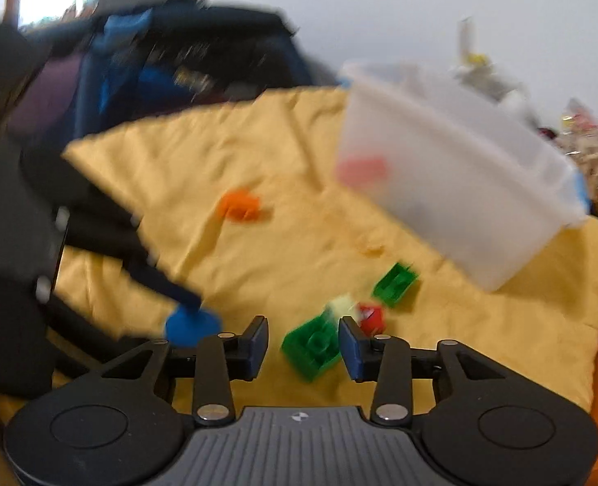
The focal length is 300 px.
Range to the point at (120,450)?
It's about 4.0 centimetres away.

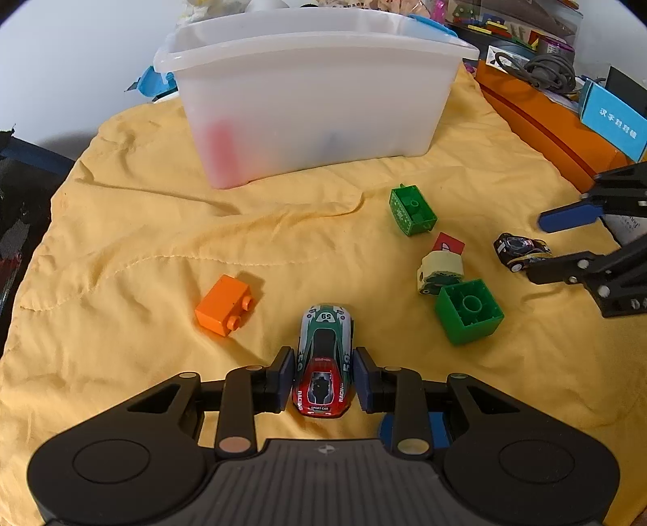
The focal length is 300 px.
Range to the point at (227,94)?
It's about 17.4 centimetres away.

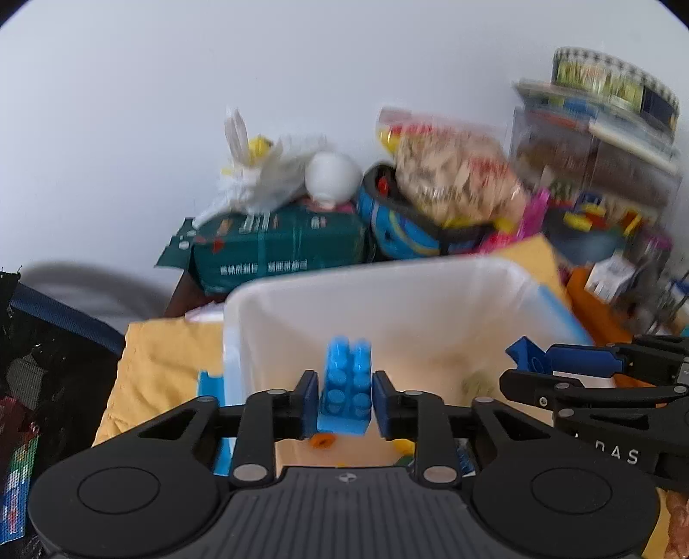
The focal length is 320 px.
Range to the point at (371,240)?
It's about 48.8 centimetres away.

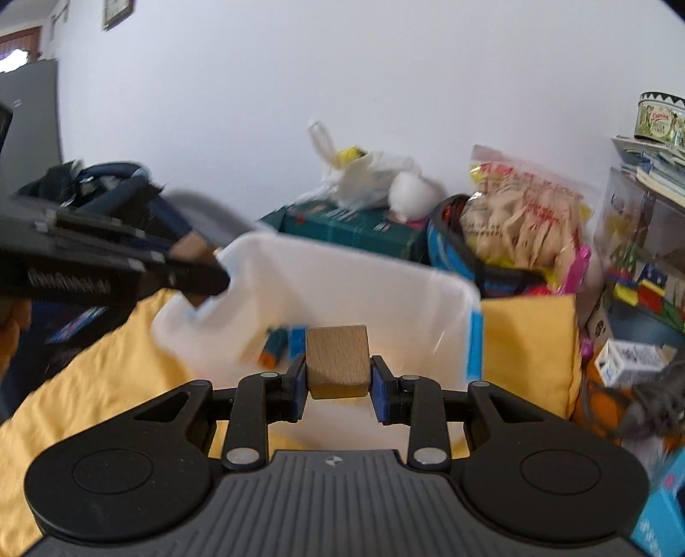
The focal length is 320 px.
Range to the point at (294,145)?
It's about 73.1 centimetres away.

